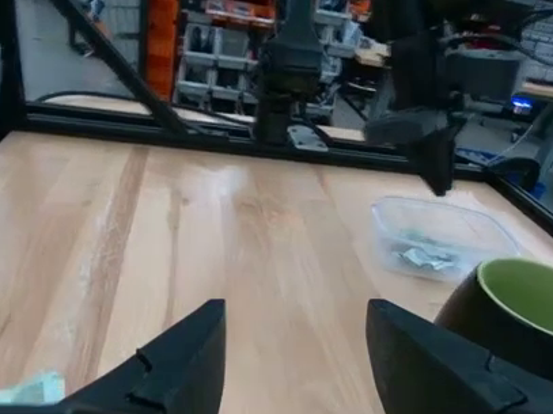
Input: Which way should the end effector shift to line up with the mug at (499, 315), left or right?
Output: right
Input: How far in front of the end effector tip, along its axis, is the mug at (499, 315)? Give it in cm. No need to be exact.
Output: 12
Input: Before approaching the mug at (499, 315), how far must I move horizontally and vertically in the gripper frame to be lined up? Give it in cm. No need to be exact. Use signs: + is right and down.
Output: (13, 7)
